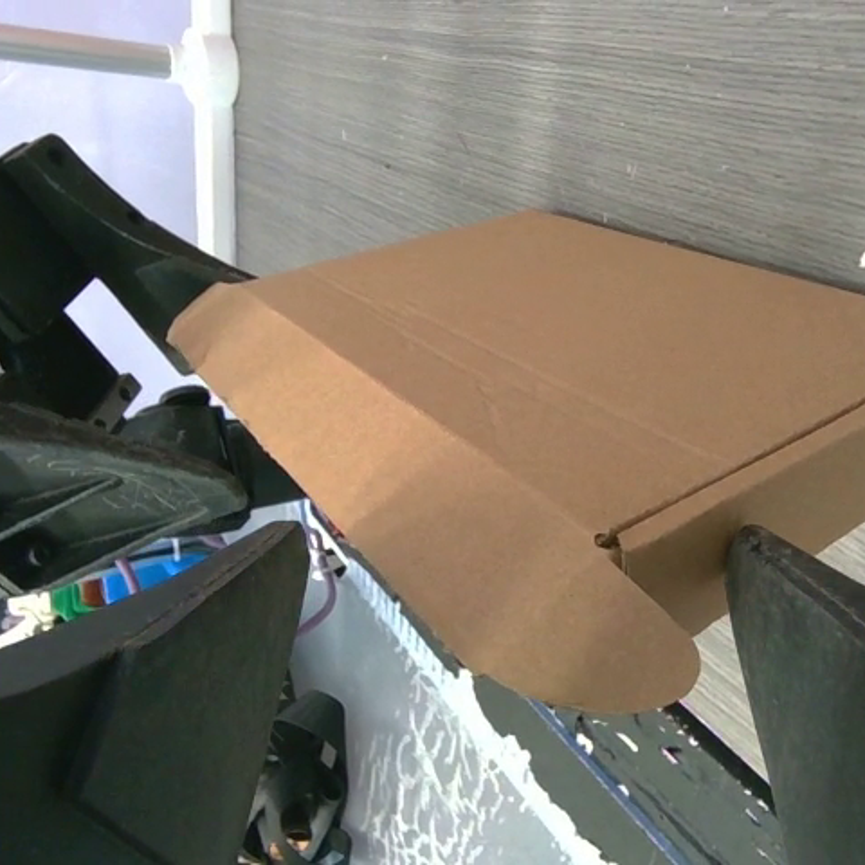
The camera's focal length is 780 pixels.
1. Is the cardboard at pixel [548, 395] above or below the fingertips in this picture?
above
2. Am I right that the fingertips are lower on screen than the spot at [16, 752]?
no
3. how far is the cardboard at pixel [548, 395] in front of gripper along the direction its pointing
roughly 38 mm
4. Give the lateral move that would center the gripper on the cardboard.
right 8 mm
